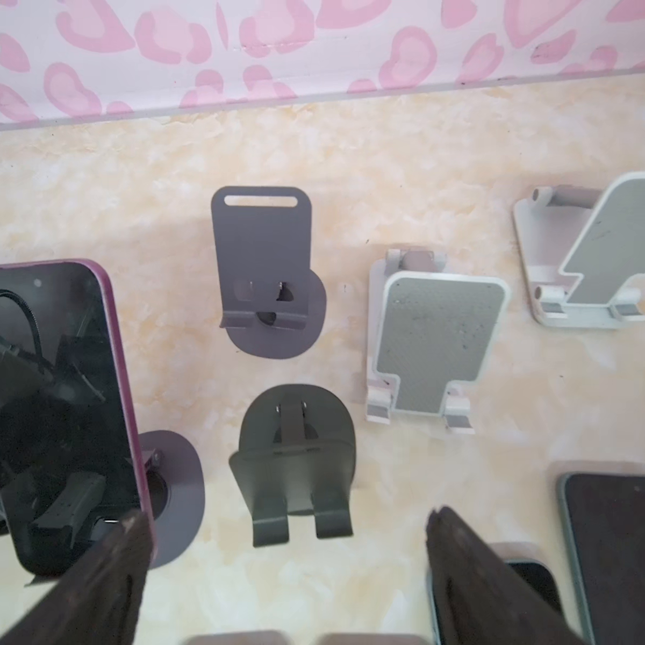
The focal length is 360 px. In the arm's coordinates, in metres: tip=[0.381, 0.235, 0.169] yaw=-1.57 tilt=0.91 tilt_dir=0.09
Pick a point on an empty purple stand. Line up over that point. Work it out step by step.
Empty purple stand: pixel (264, 267)
Going straight down, the gripper lands at: (310, 515)
Offset right in the picture ≈ -0.021 m
Offset up in the picture ≈ 0.132 m
Picture right, in the arm's axes = (cos(yaw), sin(yaw)) = (cos(-1.57), sin(-1.57)) = (0.001, -1.000)
Picture up, in the arm's axes = (-sin(yaw), cos(yaw)) = (1.000, 0.001)
Move = offset right × picture right + offset up × picture up = -0.021 × (0.001, -1.000) + 0.132 × (1.000, 0.001) = (0.132, 0.021) m
New position = tip + move = (0.381, 0.235) + (0.132, 0.021) = (0.513, 0.256) m
Length of the move = √(0.132² + 0.021²) = 0.134 m
Lined up already (within 0.02 m)? 0.134 ≥ 0.02, so no
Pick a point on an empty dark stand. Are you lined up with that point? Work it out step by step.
Empty dark stand: pixel (296, 463)
Going straight down, the gripper lands at: (310, 515)
Offset right in the picture ≈ -0.002 m
Offset up in the picture ≈ 0.022 m
Picture right, in the arm's axes = (cos(yaw), sin(yaw)) = (cos(-1.57), sin(-1.57)) = (0.001, -1.000)
Picture up, in the arm's axes = (-sin(yaw), cos(yaw)) = (1.000, 0.001)
Move = offset right × picture right + offset up × picture up = -0.002 × (0.001, -1.000) + 0.022 × (1.000, 0.001) = (0.022, 0.002) m
New position = tip + move = (0.381, 0.235) + (0.022, 0.002) = (0.403, 0.237) m
Length of the move = √(0.022² + 0.002²) = 0.022 m
Lined up (within 0.02 m)? 0.022 ≥ 0.02, so no
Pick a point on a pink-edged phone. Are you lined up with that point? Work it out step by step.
Pink-edged phone: pixel (46, 401)
Going straight down, the gripper lands at: (310, 515)
Offset right in the picture ≈ -0.112 m
Offset up in the picture ≈ 0.045 m
Picture right, in the arm's axes = (cos(yaw), sin(yaw)) = (cos(-1.57), sin(-1.57)) = (0.001, -1.000)
Picture up, in the arm's axes = (-sin(yaw), cos(yaw)) = (1.000, 0.001)
Move = offset right × picture right + offset up × picture up = -0.112 × (0.001, -1.000) + 0.045 × (1.000, 0.001) = (0.045, 0.112) m
New position = tip + move = (0.381, 0.235) + (0.045, 0.112) = (0.426, 0.347) m
Length of the move = √(0.045² + 0.112²) = 0.121 m
Lined up (within 0.02 m)? 0.121 ≥ 0.02, so no
